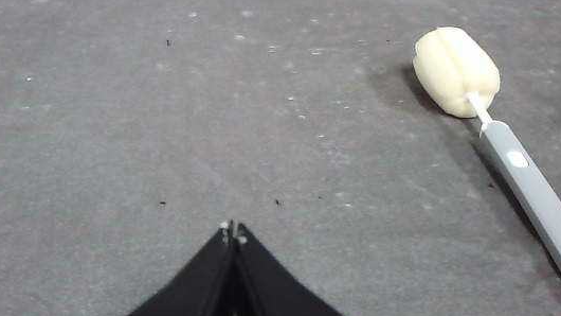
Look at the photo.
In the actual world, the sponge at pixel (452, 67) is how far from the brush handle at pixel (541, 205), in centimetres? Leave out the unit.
13.0

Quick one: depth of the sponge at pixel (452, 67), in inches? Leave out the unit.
14.7

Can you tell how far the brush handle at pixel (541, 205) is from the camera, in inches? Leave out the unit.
11.2

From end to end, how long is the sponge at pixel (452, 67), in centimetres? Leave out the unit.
7.9

